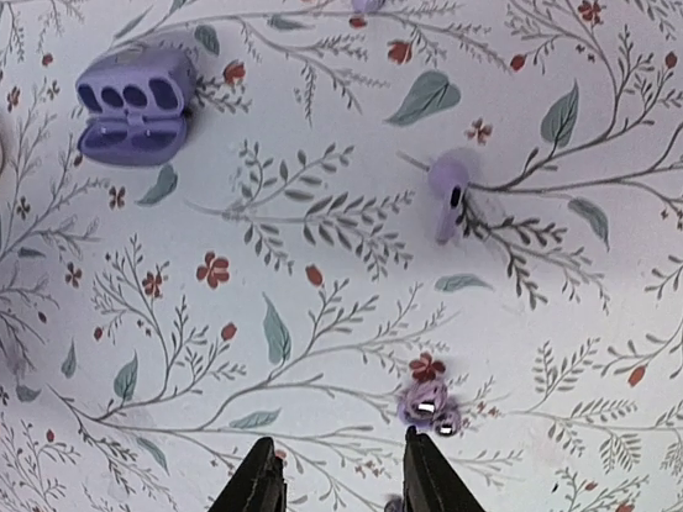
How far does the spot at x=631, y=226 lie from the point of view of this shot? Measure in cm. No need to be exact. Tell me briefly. I'd estimate 15 cm.
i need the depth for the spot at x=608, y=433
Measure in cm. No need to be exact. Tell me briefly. The depth is 16 cm.
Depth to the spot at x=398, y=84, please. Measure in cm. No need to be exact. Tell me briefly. About 17 cm from the camera.
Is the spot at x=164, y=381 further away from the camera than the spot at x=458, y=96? yes
